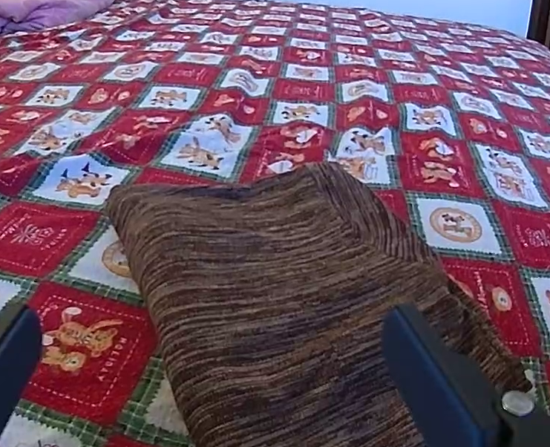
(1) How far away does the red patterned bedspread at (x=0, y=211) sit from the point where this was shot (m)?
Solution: 0.352
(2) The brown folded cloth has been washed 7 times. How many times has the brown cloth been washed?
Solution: 7 times
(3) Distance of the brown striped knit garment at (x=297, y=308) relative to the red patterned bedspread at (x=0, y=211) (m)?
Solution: 0.278
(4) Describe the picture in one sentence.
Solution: A folded brown streaky cloth item lies on a bed covered with a red, white and green patterned spread, with dark gripper fingers at the bottom edges.
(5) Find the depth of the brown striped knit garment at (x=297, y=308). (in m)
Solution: 0.264
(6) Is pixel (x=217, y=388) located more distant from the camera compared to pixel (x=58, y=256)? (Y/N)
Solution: N.
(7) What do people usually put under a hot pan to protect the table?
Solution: A trivet
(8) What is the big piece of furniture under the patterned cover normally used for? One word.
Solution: Sleeping
